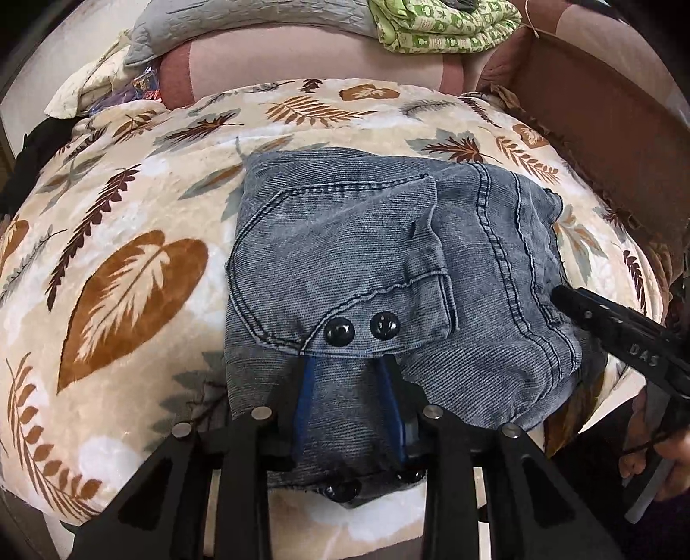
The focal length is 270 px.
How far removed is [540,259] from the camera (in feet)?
0.49

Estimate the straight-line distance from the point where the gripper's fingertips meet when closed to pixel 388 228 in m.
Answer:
0.07

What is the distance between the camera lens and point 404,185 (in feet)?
0.46

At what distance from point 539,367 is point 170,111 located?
2.310ft

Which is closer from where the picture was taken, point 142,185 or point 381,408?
point 381,408

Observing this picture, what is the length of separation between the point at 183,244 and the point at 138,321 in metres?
0.07

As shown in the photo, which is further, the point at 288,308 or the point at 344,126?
the point at 344,126

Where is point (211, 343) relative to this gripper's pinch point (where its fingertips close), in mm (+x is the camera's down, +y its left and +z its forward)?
(-7, 76, 7)

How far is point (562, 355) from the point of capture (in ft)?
0.34

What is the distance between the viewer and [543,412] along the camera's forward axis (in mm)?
104

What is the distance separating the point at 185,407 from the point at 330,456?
8.5cm

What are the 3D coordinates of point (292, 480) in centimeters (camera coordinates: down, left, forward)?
(7.5, 2.1, 8.7)

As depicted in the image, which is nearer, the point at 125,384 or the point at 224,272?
the point at 125,384

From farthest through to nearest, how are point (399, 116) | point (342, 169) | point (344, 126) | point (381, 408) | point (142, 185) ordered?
point (399, 116) > point (344, 126) > point (142, 185) > point (342, 169) > point (381, 408)

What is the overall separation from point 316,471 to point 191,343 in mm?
100

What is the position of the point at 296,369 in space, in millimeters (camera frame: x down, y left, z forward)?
(28, 18, 99)

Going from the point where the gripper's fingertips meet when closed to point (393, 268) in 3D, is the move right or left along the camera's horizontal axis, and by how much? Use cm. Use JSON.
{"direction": "right", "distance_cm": 2.4}

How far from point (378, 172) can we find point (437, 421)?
0.15 m

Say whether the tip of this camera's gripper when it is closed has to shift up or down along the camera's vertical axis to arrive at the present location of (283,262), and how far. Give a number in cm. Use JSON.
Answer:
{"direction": "up", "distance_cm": 5.2}

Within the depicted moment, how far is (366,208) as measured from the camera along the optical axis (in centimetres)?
13.6

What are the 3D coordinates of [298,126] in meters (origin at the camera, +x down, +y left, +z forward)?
(-0.227, 0.061, 0.296)

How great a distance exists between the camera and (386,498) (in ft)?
0.36

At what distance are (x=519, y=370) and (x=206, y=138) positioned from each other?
0.40 m

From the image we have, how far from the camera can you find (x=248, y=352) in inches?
4.62

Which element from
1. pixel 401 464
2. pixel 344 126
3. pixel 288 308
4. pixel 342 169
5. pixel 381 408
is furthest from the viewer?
pixel 344 126

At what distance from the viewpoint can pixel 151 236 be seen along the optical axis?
17.9 cm

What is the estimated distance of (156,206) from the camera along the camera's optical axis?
201 millimetres
